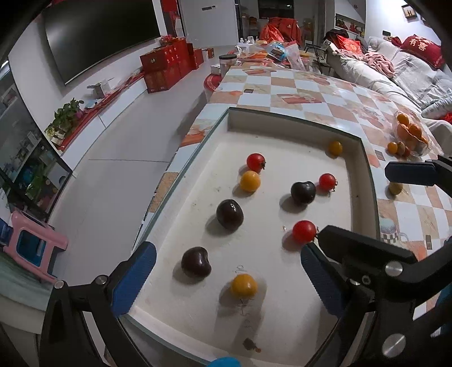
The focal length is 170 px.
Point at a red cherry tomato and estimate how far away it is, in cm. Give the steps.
Position in the image: (254, 161)
Edge pixels: (247, 158), (264, 166)
Span in the image = sqrt((264 - 247)**2 + (166 - 158)**2) = 19 px
True span ~ 2.2 cm
Depth = focal length * true span / span in the image = 170 * 2.2 / 19 = 19.7 cm
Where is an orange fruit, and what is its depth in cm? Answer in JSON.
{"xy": [243, 286], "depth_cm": 12.1}
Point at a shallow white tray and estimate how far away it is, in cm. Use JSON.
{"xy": [197, 319], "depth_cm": 12.2}
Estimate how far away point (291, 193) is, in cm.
17.4
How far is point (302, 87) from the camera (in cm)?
35.8
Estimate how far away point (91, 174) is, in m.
1.086
